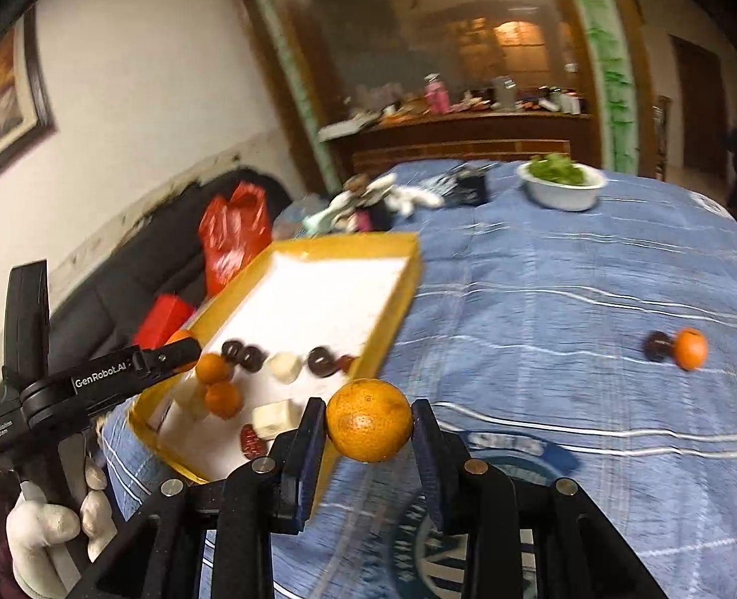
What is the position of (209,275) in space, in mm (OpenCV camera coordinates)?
(-513, -87, 906)

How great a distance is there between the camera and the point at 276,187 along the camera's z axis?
145.6 centimetres

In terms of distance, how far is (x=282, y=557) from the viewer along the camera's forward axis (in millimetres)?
137

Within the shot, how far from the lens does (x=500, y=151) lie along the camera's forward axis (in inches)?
40.54

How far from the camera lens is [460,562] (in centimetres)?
12.0

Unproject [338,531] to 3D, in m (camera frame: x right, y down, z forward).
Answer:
(-0.018, 0.141, 0.149)

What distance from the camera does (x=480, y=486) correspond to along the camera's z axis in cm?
6.5

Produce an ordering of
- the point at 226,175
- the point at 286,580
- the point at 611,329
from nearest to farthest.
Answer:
the point at 286,580
the point at 611,329
the point at 226,175

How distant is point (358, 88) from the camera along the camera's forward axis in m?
1.33

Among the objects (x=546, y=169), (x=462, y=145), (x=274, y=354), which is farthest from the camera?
(x=462, y=145)

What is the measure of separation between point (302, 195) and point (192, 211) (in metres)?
0.82

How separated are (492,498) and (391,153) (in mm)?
1403

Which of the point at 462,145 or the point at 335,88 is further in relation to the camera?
the point at 335,88

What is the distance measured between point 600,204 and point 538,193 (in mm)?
121

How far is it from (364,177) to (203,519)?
0.45 metres

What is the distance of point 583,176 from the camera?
398mm

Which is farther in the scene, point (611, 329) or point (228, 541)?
point (611, 329)

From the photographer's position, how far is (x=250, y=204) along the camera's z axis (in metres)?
0.87

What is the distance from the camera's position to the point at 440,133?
1.10 meters

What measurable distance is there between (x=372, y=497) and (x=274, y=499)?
12.5 cm

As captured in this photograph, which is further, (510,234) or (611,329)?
(510,234)

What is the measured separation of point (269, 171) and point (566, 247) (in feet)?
5.70

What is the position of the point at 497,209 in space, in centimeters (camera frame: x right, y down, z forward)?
(19.8, -14.1, 43.3)
